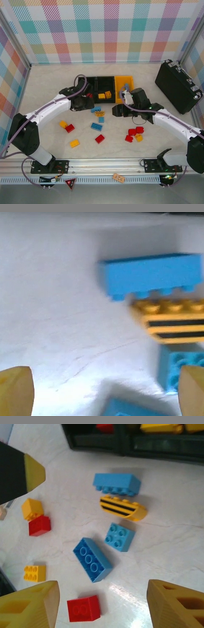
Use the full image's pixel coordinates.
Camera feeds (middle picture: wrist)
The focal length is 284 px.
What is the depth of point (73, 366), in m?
0.203
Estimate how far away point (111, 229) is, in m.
0.199
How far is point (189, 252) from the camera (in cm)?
21.2
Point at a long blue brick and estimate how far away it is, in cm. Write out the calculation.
Position in the image: (150, 275)
Opposite edges: (100, 281), (203, 271)
Span in the image = sqrt((203 - 100)^2 + (281 - 271)^2) = 103 px
True span: about 6.6 cm
Distance = focal length * true span / span in the image = 284 * 6.6 / 103 = 18.2 cm
